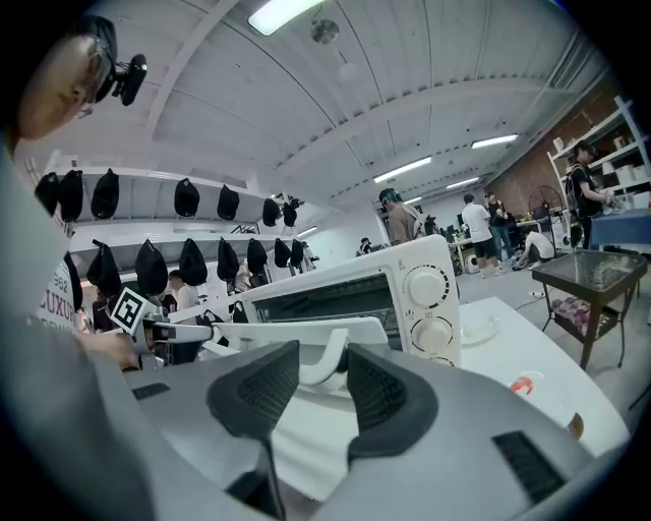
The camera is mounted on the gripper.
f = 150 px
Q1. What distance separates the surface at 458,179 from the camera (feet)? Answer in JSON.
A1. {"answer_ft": 11.8}

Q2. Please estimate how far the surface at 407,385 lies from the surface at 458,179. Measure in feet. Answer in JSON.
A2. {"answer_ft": 20.2}

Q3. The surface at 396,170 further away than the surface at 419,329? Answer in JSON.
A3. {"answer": true}

